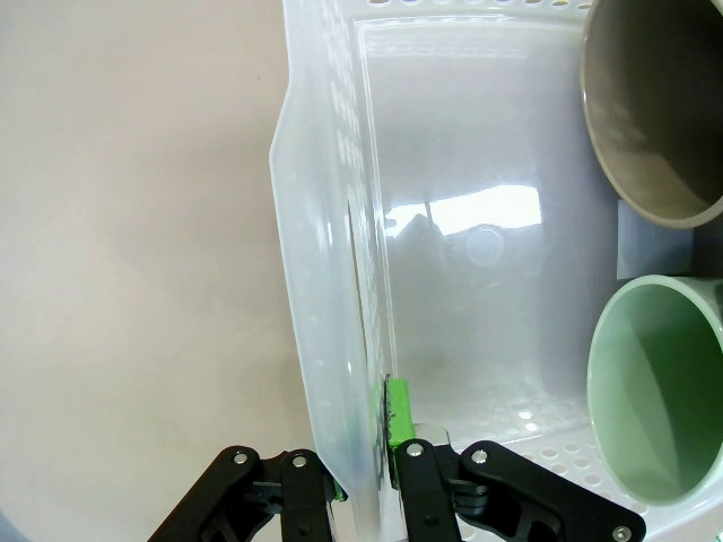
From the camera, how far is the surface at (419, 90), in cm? 14.5 cm
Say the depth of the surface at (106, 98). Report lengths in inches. 6.1 in
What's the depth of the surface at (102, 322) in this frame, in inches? 7.3 in
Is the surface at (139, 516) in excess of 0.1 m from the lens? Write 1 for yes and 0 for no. 1
